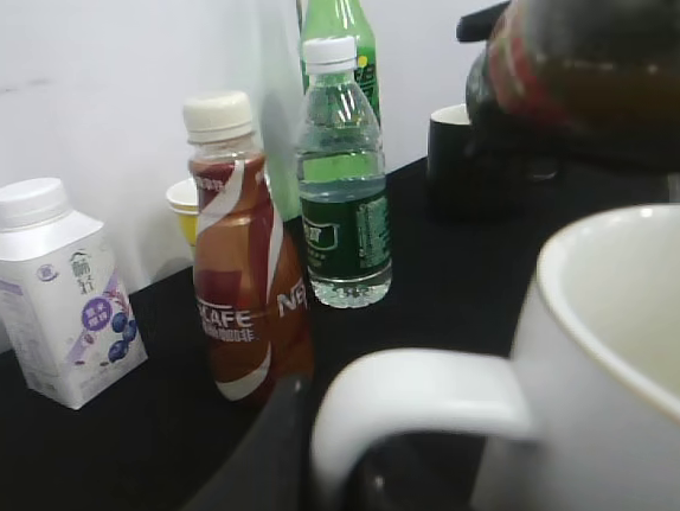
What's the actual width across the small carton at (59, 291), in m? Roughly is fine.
0.07 metres
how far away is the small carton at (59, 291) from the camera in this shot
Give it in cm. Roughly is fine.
31 centimetres
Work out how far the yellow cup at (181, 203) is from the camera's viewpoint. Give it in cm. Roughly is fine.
39 centimetres
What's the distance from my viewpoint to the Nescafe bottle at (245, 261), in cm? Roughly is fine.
28 centimetres
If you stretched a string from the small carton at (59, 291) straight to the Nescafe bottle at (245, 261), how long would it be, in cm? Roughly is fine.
11 centimetres
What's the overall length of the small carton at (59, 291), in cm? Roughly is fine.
13 centimetres
